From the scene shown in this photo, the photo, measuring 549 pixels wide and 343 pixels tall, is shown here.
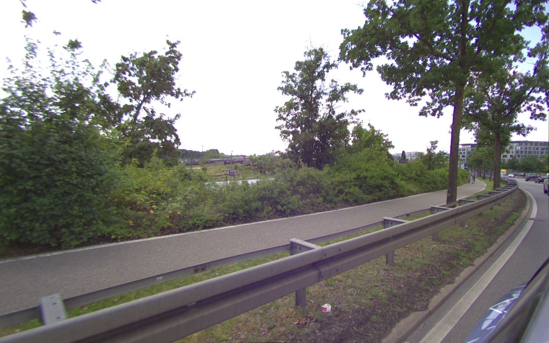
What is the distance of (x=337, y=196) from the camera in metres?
10.8

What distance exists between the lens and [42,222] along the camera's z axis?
13.9 ft

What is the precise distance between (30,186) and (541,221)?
12241 mm

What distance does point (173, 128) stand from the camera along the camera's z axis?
12.6m

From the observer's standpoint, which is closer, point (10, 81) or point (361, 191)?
point (10, 81)

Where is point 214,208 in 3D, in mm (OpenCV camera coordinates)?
(-1413, 962, 7042)

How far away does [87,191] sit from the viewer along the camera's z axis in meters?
4.65

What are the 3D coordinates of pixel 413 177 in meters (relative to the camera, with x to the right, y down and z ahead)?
(7.63, 0.48, 15.20)

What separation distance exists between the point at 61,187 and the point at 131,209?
192cm

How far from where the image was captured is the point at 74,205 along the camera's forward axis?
4.55m

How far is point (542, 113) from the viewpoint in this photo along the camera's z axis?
17342 mm

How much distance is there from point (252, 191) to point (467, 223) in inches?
213

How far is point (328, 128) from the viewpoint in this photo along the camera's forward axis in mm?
12602

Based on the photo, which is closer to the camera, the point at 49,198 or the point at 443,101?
the point at 49,198

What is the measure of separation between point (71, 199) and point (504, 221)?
997cm

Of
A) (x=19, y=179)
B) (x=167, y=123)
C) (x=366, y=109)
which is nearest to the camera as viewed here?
(x=19, y=179)

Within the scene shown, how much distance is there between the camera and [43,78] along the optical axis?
4476 millimetres

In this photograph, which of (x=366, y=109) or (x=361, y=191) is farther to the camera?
(x=366, y=109)

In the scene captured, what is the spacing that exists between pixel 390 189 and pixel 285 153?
4825 mm

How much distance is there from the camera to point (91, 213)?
4.82 metres

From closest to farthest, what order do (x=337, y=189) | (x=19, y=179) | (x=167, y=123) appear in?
(x=19, y=179)
(x=337, y=189)
(x=167, y=123)

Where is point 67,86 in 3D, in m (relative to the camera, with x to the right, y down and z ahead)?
(-3.40, -1.31, 4.74)

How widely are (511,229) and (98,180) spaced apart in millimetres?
9062
